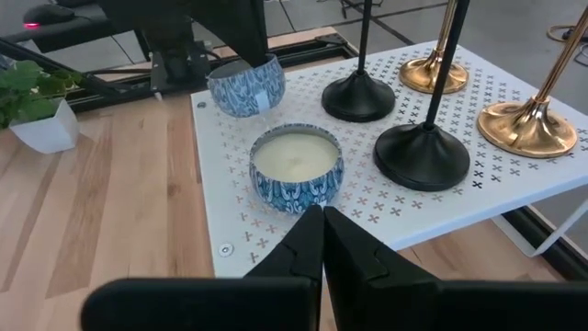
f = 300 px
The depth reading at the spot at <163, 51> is 59.7 centimeters.
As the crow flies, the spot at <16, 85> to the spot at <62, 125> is 7.6 centimeters.
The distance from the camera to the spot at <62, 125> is 47.9 centimeters.
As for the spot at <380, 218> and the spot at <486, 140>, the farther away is the spot at <486, 140>.
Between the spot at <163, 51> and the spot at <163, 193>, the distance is 32.6 centimeters.
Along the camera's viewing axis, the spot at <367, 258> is 6.6 centimeters out.
